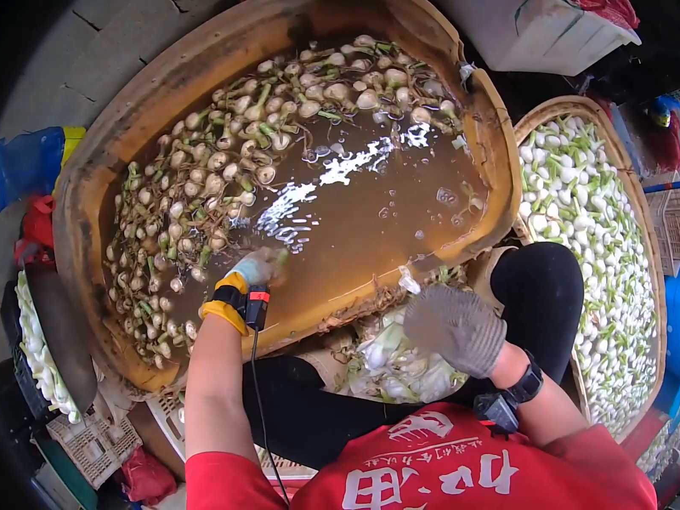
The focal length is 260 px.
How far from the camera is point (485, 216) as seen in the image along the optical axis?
497 millimetres

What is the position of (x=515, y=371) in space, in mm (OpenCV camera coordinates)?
(185, 124, 213)

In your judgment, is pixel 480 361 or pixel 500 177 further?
pixel 500 177

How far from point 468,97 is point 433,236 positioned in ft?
1.099

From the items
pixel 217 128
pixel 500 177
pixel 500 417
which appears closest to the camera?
pixel 500 417

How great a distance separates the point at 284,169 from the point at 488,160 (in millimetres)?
441

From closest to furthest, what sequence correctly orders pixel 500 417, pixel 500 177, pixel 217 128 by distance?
pixel 500 417
pixel 500 177
pixel 217 128

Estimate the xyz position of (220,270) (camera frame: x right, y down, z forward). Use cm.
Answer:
(-28.1, 3.3, 57.0)

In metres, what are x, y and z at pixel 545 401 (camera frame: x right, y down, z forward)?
(0.245, 0.177, 0.205)

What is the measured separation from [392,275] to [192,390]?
408mm

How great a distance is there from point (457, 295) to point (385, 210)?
307 millimetres

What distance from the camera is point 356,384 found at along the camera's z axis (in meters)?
0.651

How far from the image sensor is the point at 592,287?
485 millimetres

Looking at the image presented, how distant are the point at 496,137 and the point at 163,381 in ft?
3.378

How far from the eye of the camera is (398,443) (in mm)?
230

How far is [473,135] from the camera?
473mm

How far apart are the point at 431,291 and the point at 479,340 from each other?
0.252ft

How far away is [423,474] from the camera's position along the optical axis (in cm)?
17.6

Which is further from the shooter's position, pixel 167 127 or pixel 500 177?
pixel 167 127

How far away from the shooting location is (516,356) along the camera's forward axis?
0.224m

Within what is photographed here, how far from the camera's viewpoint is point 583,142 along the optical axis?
0.450 metres

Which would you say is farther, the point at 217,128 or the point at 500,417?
the point at 217,128

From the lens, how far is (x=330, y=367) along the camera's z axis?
555 millimetres
